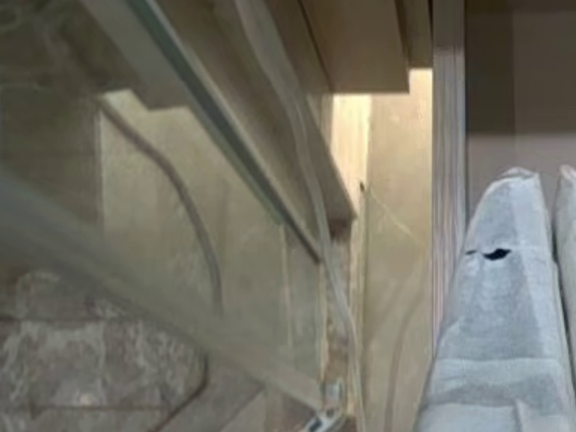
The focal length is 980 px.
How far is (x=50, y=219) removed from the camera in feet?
1.084

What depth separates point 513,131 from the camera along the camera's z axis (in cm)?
63.2

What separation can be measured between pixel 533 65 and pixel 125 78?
33.0 cm

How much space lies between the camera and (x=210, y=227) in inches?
20.82

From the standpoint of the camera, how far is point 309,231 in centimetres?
77.9

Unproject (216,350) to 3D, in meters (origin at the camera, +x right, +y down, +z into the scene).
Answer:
(-0.034, 0.066, 0.482)

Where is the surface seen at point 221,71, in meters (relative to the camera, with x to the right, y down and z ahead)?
(-0.034, -0.075, 0.528)

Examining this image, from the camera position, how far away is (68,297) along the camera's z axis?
34.94 inches

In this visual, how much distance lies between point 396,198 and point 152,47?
495 mm

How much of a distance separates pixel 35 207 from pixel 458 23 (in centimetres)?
29.4

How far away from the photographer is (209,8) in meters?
0.504

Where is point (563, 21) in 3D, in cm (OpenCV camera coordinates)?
(18.5, -13.2, 64.6)

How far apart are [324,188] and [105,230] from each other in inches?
15.27

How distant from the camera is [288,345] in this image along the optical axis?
2.256 ft

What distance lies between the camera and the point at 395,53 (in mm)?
649

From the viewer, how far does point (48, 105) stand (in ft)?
1.110
